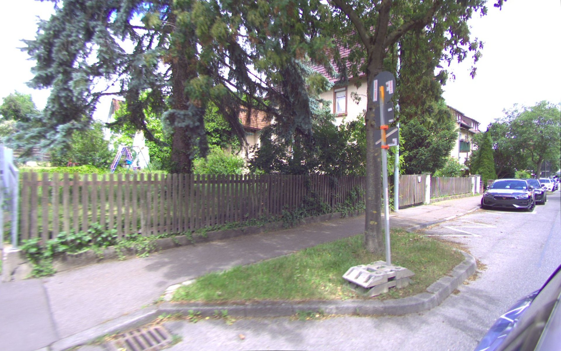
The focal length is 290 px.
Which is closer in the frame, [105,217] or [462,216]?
[105,217]

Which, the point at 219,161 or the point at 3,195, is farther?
the point at 219,161

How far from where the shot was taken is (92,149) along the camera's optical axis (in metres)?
20.4

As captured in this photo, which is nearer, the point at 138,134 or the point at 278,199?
the point at 278,199

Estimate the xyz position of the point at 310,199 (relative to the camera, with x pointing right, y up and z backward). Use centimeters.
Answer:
(93, -72, -790)

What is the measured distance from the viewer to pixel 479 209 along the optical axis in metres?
12.8

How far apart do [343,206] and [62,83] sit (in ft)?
25.0

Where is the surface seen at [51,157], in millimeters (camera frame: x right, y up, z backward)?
(-17369, 1114, -22413)

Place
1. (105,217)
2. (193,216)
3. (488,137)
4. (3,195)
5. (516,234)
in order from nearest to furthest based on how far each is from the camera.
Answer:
(3,195) < (105,217) < (193,216) < (516,234) < (488,137)

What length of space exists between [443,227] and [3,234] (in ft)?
31.6

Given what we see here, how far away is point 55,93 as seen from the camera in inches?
225

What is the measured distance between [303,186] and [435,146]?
9718mm

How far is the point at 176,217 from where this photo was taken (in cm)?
565

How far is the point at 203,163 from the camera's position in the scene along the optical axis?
63.1ft

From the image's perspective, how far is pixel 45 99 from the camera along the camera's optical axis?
5.89 m

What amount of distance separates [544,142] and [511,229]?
82.9 ft

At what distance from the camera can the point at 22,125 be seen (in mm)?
6709

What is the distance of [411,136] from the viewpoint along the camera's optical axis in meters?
15.4

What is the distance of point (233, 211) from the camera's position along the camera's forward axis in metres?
6.15

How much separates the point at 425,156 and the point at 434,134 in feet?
3.52

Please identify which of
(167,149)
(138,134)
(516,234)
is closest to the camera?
(516,234)

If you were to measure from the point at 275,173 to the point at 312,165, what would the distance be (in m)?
1.38

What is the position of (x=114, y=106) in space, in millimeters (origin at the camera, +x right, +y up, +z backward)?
(-3359, 1299, -6012)
